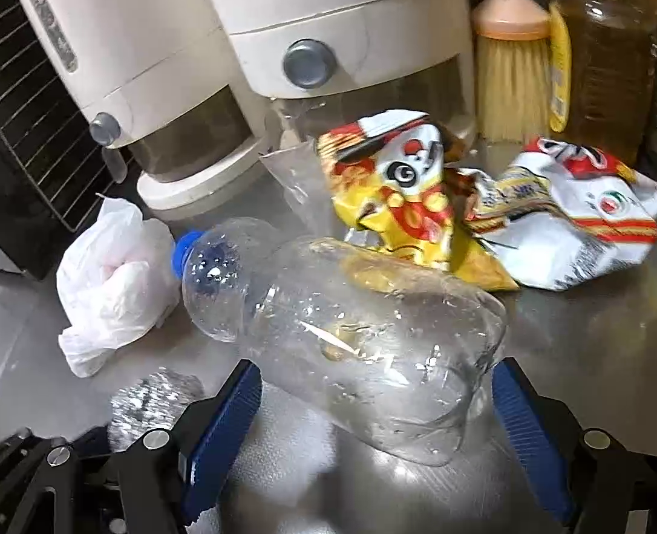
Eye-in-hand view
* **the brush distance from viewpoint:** 19 centimeters
